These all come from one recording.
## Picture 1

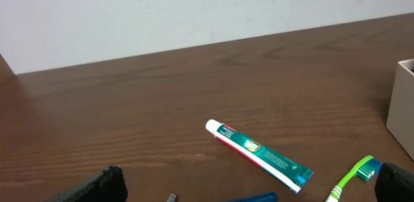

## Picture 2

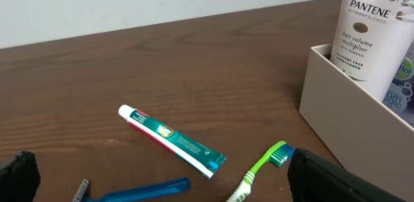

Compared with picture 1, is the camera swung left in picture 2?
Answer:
No.
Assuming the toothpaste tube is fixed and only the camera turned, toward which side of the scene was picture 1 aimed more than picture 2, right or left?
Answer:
Left.
